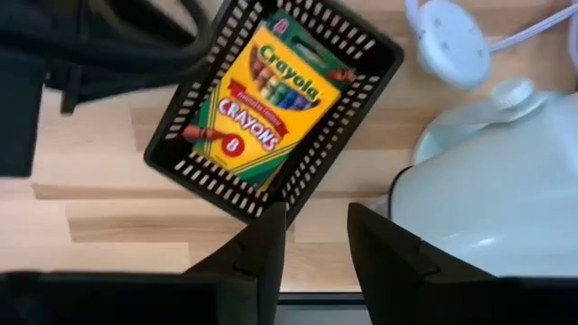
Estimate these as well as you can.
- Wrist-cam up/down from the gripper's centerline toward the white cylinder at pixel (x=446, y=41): Up.
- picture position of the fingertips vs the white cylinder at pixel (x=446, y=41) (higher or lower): Lower.
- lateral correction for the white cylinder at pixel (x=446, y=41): Right.
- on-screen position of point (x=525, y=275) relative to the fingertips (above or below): Below.
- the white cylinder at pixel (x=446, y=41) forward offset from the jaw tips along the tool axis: 4.7 inches.
